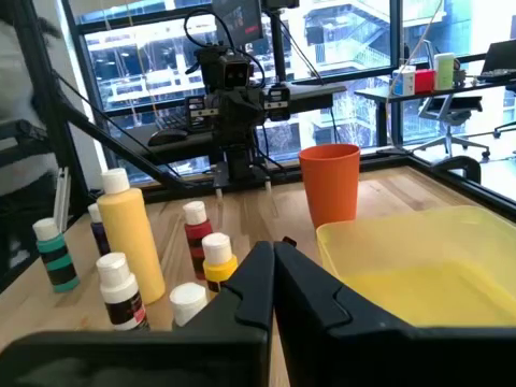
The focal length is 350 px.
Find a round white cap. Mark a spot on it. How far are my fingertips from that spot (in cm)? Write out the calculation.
Where the fingertips would meet: at (277, 253), depth ~ 10.9 cm
Round white cap: at (189, 295), depth ~ 25.1 cm
Ahead = object depth - fingertip depth = 25.1 - 10.9 = 14.2 cm
Right of the fingertips ~ -5.0 cm
Down from the fingertips ~ 5.4 cm
Distance = sqrt(ahead**2 + right**2 + down**2) = sqrt(14.2**2 + (-5.0)**2 + 5.4**2) = 16.0 cm
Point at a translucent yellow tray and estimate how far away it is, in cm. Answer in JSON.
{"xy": [443, 263], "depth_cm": 40.4}
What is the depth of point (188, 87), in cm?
360.9
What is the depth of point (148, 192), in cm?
79.9
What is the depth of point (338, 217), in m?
0.491
